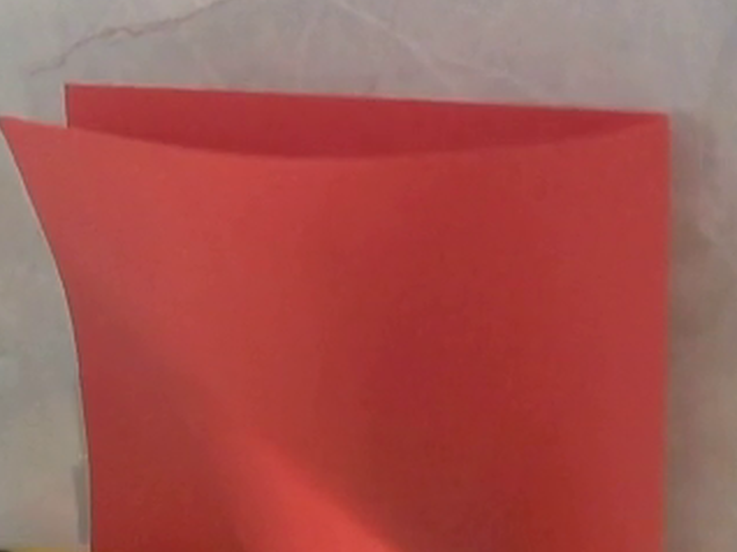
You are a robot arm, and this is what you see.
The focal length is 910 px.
Operator: What distance separates the point at (515,3) from the camera, in inches?
Robot: ~3.8 inches
Operator: Compute the norm of the vector from the red paper located at (395,339) to the point at (432,330). Measure in inches.
Robot: ~0.2 inches
Operator: How far does the camera sit from the red paper located at (395,339), in inches?
Robot: ~4.3 inches
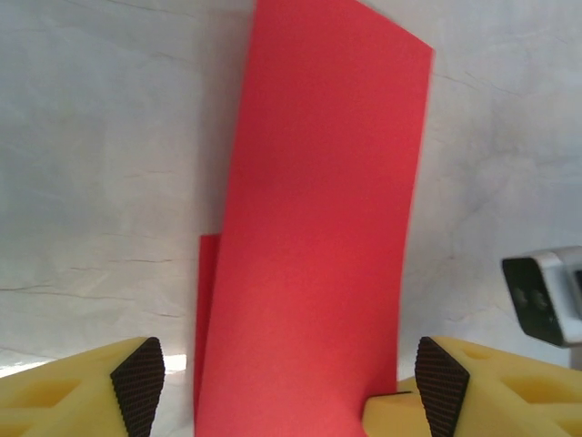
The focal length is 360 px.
Operator: What distance separates the point at (436,74) from the camera, in inches?
Robot: ~8.0 inches
Operator: Compute the norm of the vector from the sheet located at (318,228) to the point at (199,170). Measure in inches.
Robot: ~2.3 inches
Operator: How far does the camera sit from the point at (192,411), in inches?
Robot: ~6.2 inches
